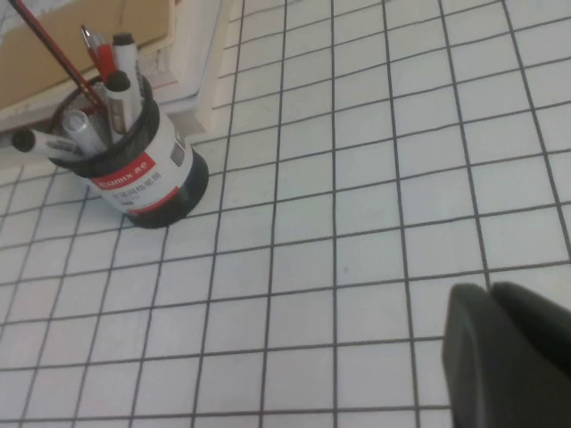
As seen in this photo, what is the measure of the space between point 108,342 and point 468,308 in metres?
0.354

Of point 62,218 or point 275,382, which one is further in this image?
point 62,218

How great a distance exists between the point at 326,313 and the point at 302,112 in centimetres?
18.2

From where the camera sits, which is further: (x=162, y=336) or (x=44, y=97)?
(x=44, y=97)

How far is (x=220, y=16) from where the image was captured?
0.530 metres

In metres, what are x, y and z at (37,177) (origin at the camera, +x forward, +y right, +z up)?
(0.540, -0.239, 0.042)

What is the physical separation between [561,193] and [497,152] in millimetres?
50

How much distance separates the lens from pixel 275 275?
38.3 cm

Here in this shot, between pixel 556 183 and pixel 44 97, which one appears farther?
pixel 44 97

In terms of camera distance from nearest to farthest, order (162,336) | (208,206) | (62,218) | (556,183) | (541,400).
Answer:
(541,400) < (556,183) < (162,336) < (208,206) < (62,218)

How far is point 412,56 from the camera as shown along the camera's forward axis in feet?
1.441

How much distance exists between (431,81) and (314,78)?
3.99 inches

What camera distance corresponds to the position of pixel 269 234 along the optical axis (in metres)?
0.402

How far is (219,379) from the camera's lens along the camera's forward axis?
1.177 ft

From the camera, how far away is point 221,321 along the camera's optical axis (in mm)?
380

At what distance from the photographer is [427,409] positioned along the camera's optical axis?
0.996 feet

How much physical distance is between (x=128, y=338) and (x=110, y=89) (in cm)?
18.0

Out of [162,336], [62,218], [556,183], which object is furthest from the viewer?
[62,218]

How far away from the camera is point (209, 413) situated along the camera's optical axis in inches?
13.75

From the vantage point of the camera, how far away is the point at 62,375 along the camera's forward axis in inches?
16.01

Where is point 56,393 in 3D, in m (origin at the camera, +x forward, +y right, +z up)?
(0.400, -0.163, -0.128)

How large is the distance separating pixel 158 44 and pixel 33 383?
296mm

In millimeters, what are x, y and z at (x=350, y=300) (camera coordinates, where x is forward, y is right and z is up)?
(352, 47, -53)
